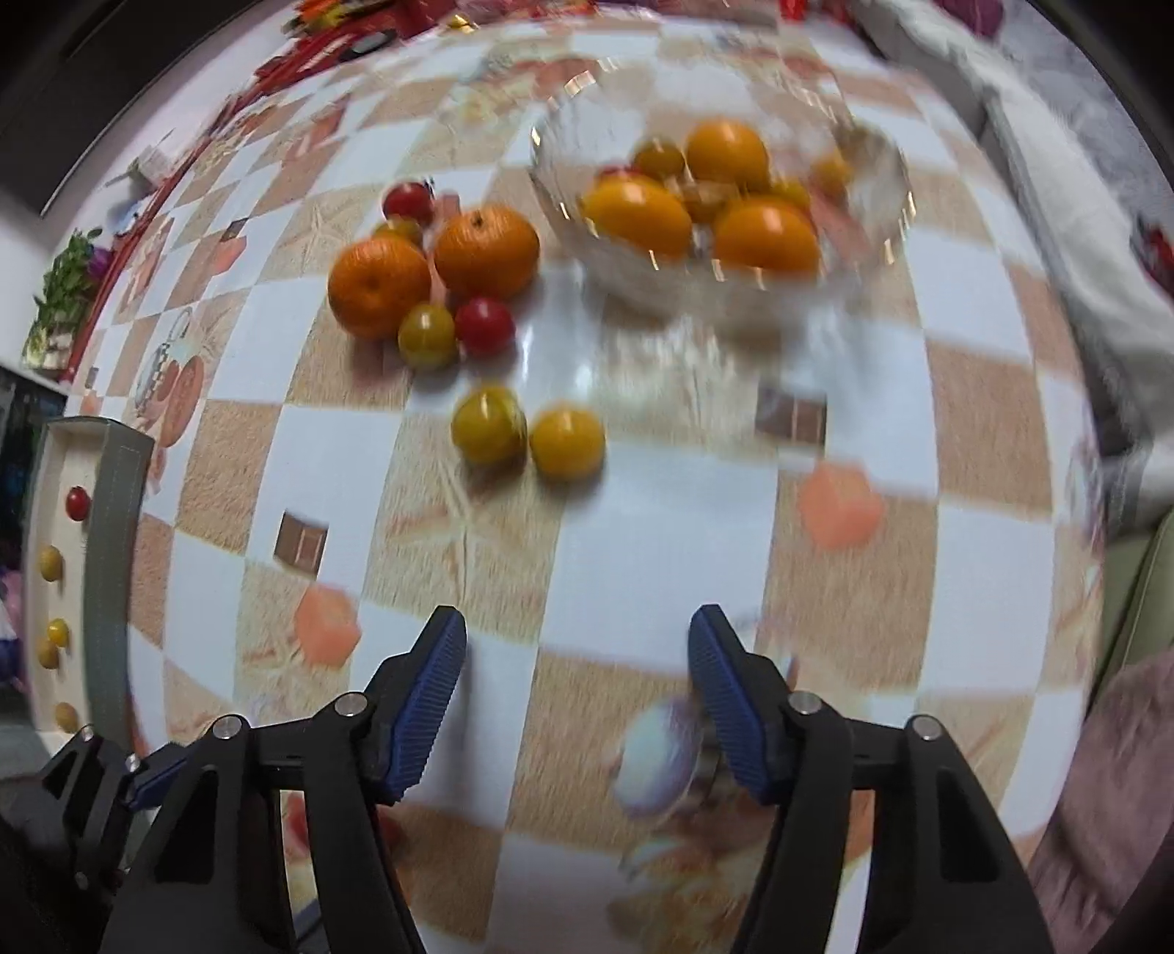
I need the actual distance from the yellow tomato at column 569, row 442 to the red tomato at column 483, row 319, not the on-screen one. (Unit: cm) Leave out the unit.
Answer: 5.1
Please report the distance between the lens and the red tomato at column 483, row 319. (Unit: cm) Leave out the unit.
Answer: 13.2
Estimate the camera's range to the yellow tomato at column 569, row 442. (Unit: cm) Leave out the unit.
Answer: 12.0
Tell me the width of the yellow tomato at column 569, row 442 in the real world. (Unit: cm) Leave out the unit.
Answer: 2.0
